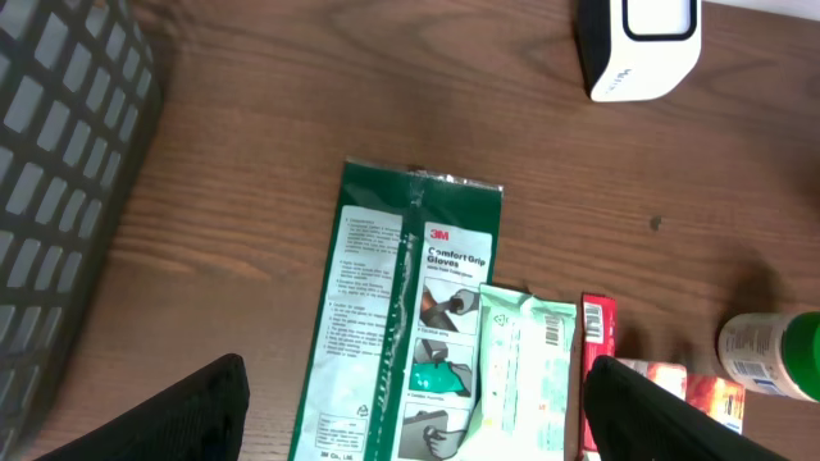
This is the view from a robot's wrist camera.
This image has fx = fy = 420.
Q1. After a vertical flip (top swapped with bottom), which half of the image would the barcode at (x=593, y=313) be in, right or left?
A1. right

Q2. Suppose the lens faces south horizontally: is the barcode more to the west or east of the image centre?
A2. west

